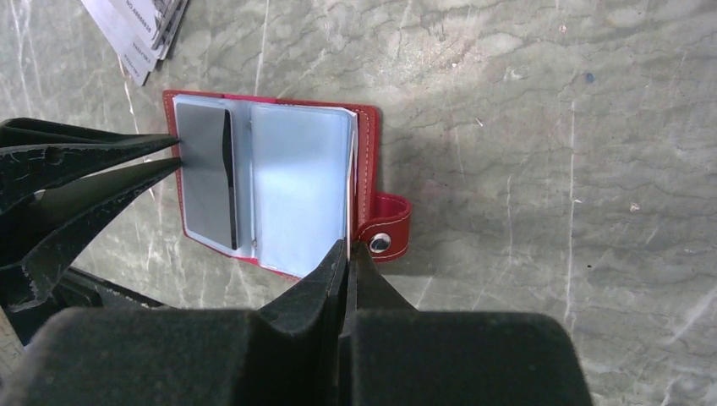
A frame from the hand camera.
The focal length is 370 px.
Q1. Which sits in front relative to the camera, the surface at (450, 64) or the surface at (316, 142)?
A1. The surface at (450, 64)

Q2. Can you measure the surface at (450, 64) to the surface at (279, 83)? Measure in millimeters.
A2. 92 mm

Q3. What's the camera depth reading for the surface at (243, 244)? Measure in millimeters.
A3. 225 mm

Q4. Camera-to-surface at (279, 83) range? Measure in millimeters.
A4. 193 mm

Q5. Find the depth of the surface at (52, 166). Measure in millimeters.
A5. 164 mm

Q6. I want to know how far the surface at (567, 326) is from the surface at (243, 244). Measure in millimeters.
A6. 177 mm

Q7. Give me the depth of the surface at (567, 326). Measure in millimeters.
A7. 154 mm

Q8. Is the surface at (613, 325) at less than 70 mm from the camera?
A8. Nope

